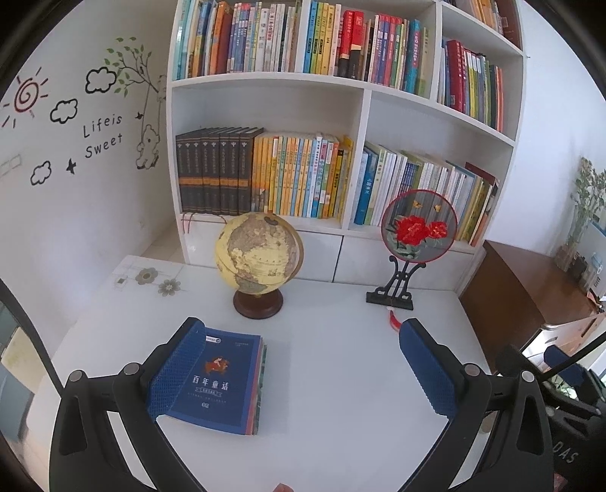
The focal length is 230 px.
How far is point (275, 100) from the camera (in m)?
0.616
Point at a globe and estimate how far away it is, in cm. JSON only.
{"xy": [260, 257], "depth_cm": 45.8}
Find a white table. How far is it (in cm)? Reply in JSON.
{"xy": [340, 378], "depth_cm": 46.3}
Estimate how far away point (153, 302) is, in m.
0.573
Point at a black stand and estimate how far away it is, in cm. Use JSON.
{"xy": [389, 298], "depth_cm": 66.2}
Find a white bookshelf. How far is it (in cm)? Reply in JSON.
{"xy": [359, 113], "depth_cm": 46.4}
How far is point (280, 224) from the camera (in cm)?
50.0
